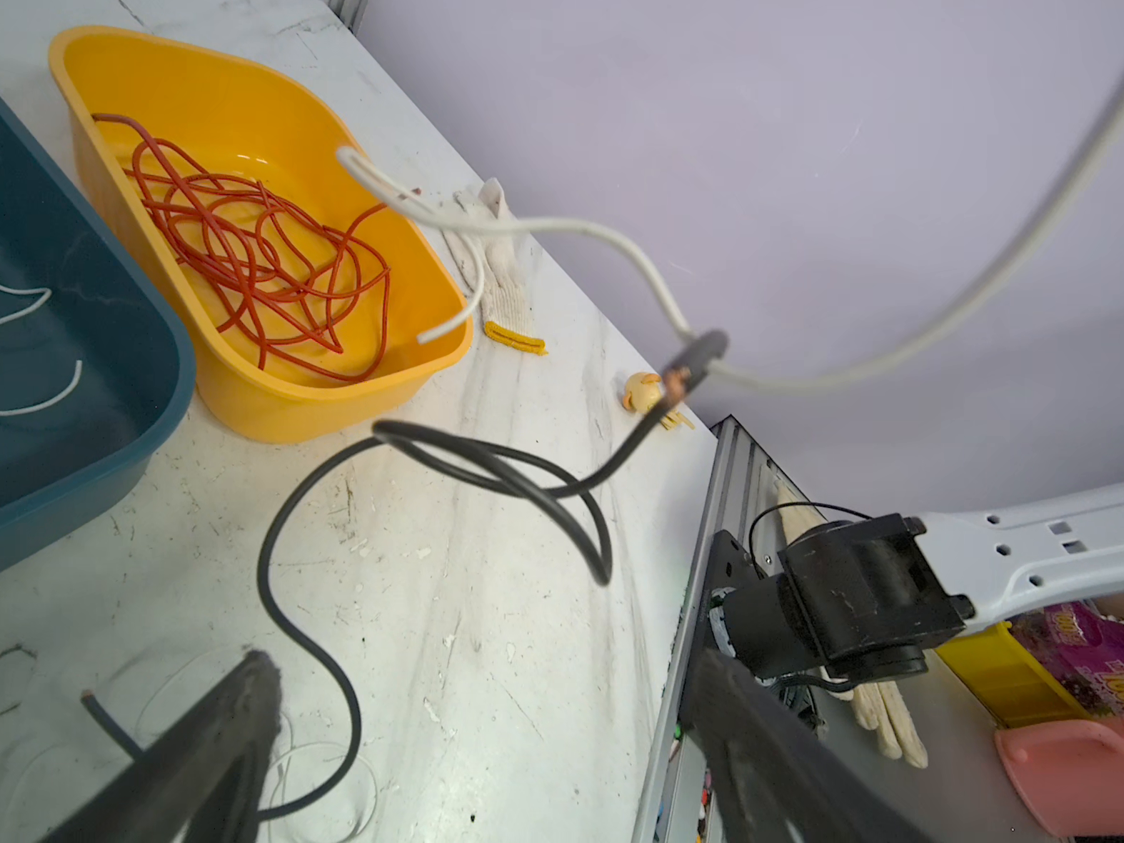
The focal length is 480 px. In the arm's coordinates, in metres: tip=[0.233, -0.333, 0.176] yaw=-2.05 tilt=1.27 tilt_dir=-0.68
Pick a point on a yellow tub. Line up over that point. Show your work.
Yellow tub: at (282, 412)
Spot straight below the gripper: (280, 790)
Offset right in the image ~ -0.047 m
Offset up in the image ~ 0.128 m
Image right, in the arm's axes = (cos(yaw), sin(yaw)) = (cos(-2.05), sin(-2.05)) = (-0.461, -0.887)
Image up, in the arm's axes = (-sin(yaw), cos(yaw)) = (0.887, -0.461)
Move = offset right * image right + offset up * image up = -0.047 * (-0.461, -0.887) + 0.128 * (0.887, -0.461) = (0.135, -0.017) m
Goal = tip + move = (0.233, -0.333) + (0.135, -0.017) = (0.368, -0.350) m
Distance to move = sqrt(0.135**2 + (-0.017)**2) = 0.136 m
Lined up to begin with (within 0.02 m)? 0.136 >= 0.02, so no
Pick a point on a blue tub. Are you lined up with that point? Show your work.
Blue tub: at (45, 499)
Spot straight below the gripper: (280, 790)
Offset right in the image ~ -0.101 m
Offset up in the image ~ 0.054 m
Image right, in the arm's axes = (cos(yaw), sin(yaw)) = (cos(-2.05), sin(-2.05)) = (-0.461, -0.887)
Image up, in the arm's axes = (-sin(yaw), cos(yaw)) = (0.887, -0.461)
Move = offset right * image right + offset up * image up = -0.101 * (-0.461, -0.887) + 0.054 * (0.887, -0.461) = (0.094, 0.065) m
Goal = tip + move = (0.233, -0.333) + (0.094, 0.065) = (0.327, -0.268) m
Distance to move = sqrt(0.094**2 + 0.065**2) = 0.114 m
Lined up (within 0.02 m)? 0.114 >= 0.02, so no
